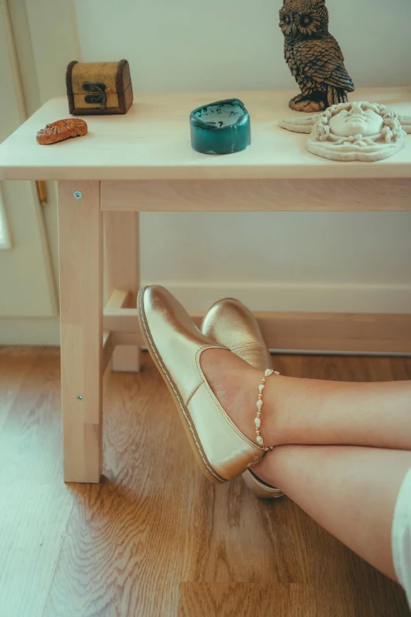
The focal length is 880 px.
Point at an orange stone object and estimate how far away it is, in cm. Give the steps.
Pixel: (61, 131)
Endpoints: (36, 138), (86, 124)
Size in the image = √((86 - 36)² + (138 - 124)²) = 52 px
Physical size ≈ 6.2 cm
Distance = focal length × physical size / size in the image = 880 × 6.2 / 52 = 104.9 cm
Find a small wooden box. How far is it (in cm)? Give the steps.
Pixel: (98, 87)
Endpoints: (67, 87), (131, 87)
Size in the image = 131 - 67 = 64 px
Physical size ≈ 8.2 cm
Distance = focal length × physical size / size in the image = 880 × 8.2 / 64 = 112.7 cm
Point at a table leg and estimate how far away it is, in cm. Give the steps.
Pixel: (82, 327)
Endpoints: (79, 183), (82, 481)
Size in the image = √((82 - 79)² + (481 - 183)²) = 298 px
Physical size ≈ 38.2 cm
Distance = focal length × physical size / size in the image = 880 × 38.2 / 298 = 112.8 cm
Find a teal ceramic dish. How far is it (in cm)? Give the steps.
Pixel: (220, 128)
Endpoints: (191, 135), (249, 120)
Size in the image = √((249 - 191)² + (135 - 120)²) = 60 px
Physical size ≈ 6.8 cm
Distance = focal length × physical size / size in the image = 880 × 6.8 / 60 = 99.7 cm
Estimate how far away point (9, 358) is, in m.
1.515
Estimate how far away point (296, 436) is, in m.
0.995
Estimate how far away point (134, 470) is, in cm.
125.0
